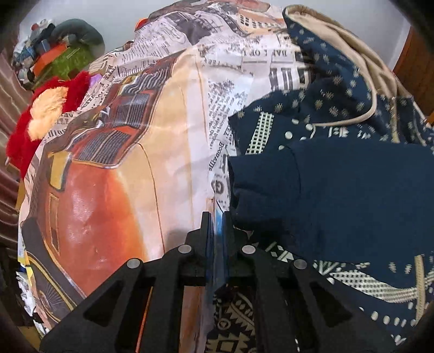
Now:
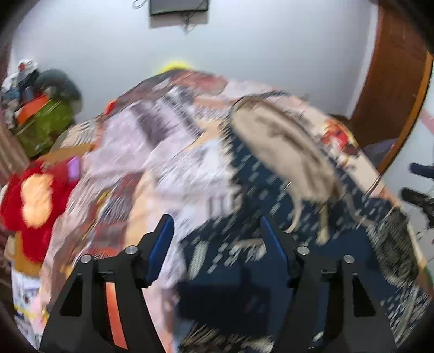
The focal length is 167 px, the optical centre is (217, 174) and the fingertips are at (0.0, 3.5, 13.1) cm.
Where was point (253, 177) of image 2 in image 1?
[324, 49]
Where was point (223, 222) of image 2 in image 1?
[292, 95]
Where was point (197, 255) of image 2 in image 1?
[259, 128]
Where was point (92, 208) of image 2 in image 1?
[113, 89]
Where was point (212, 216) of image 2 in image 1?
[276, 88]
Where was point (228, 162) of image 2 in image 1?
[289, 42]
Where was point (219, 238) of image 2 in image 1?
[287, 111]
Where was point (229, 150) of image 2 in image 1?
[287, 37]
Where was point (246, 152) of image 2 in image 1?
[308, 36]
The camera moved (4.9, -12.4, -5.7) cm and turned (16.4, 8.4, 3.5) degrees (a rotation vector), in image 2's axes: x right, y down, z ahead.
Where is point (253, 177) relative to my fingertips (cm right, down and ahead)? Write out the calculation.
Same point in image 1: (324, 49)
Lens distortion: too large to triangulate
Depth by eye ≈ 24.6 cm
Right of the camera = (x - centre x) × depth / focal length = (253 - 217) × 24.6 / 167 = 5.3 cm
Down from the camera = (y - centre y) × depth / focal length = (177 - 174) × 24.6 / 167 = 0.4 cm
From the fingertips = (right, down, depth) - fingertips = (5.3, 0.4, 24.6) - (0.0, 3.5, 13.1) = (5.3, -3.1, 11.5) cm
Between the fingers? no
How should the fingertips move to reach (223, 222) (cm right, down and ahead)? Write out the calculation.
Same point in image 1: (292, 95)
Lens distortion: too large to triangulate
Depth by eye ≈ 25.8 cm
Right of the camera ≈ 0.9 cm
Down from the camera ≈ 7.6 cm
From the fingertips = (right, down, depth) - fingertips = (0.9, 7.6, 25.8) - (0.0, 3.5, 13.1) = (0.9, 4.1, 12.7) cm
Between the fingers? no
